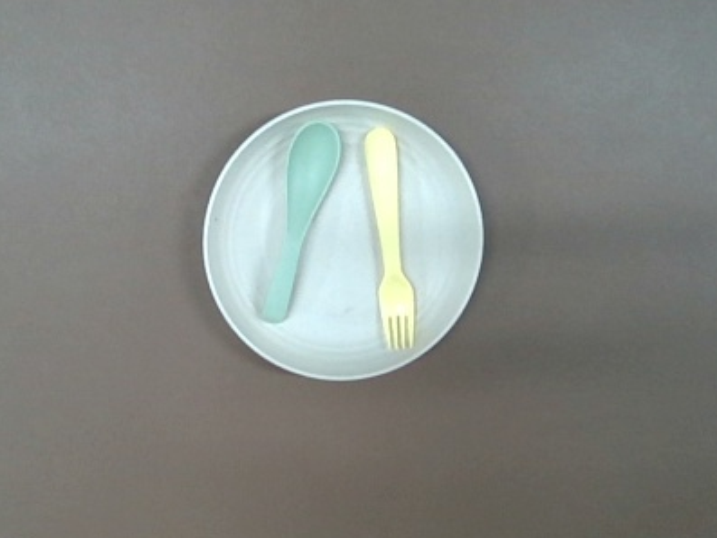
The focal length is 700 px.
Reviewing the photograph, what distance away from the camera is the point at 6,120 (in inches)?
18.79

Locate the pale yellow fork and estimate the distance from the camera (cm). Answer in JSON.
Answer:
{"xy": [391, 235], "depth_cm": 51.8}

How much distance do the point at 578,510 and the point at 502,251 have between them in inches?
8.88

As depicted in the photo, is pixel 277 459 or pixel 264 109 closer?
pixel 264 109

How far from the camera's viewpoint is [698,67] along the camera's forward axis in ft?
1.778

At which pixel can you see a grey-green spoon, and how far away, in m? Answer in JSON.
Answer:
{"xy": [298, 217], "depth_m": 0.506}

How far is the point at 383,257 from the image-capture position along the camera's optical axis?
1.717ft

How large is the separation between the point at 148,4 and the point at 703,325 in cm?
47.9

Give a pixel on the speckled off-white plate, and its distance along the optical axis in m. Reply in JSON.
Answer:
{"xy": [344, 316], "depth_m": 0.530}

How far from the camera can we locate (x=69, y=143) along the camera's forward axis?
48.6 centimetres

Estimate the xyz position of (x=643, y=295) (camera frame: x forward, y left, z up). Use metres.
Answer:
(0.561, -0.218, -0.021)

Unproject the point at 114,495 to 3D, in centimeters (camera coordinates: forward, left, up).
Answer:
(52.4, 19.2, -17.9)

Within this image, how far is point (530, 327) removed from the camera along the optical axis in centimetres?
55.2

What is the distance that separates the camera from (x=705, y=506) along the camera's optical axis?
59.4 centimetres

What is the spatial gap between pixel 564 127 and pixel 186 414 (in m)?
0.353

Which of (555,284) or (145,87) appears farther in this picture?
(555,284)

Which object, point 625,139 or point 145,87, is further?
point 625,139

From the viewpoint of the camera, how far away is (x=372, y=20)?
19.90 inches

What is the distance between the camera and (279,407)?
53.3 centimetres

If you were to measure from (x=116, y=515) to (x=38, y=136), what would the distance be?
0.968 feet
